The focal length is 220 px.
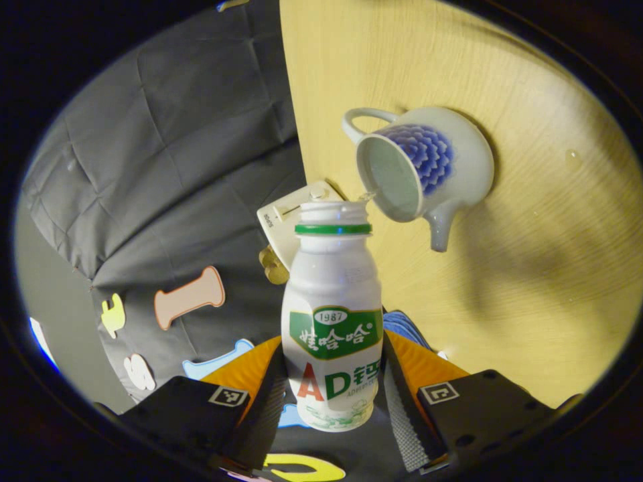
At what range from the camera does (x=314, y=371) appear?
8.6 cm

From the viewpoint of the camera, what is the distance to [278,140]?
1.823ft

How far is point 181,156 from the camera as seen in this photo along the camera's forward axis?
1.489 ft

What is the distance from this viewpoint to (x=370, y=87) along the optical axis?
0.17m

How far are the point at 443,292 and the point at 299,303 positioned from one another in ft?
0.86

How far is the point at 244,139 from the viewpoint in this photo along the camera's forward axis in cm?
50.6

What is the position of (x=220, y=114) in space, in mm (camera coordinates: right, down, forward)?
(-292, -412, 459)

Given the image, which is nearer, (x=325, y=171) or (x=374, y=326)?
(x=374, y=326)

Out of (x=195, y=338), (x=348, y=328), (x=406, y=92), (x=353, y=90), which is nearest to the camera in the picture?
(x=348, y=328)

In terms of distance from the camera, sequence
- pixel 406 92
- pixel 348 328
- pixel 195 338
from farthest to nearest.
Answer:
pixel 195 338 > pixel 406 92 > pixel 348 328

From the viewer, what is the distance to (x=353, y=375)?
0.09 m

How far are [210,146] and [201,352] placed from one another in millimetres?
644

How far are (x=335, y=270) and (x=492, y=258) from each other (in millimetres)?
168

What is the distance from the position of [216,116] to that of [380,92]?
51.7cm

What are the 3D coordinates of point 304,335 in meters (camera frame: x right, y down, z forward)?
(-0.008, 0.049, 0.089)

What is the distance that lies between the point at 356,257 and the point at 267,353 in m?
0.08

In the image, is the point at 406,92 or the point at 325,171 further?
the point at 325,171

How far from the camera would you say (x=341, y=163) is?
14.32 inches

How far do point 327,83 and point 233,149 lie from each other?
36.9 cm

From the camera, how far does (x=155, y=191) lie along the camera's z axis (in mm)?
447

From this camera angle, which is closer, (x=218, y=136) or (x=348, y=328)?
(x=348, y=328)

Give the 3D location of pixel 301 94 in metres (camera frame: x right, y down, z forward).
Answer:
(-0.042, -0.322, 0.323)

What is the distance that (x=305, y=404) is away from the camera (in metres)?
0.09
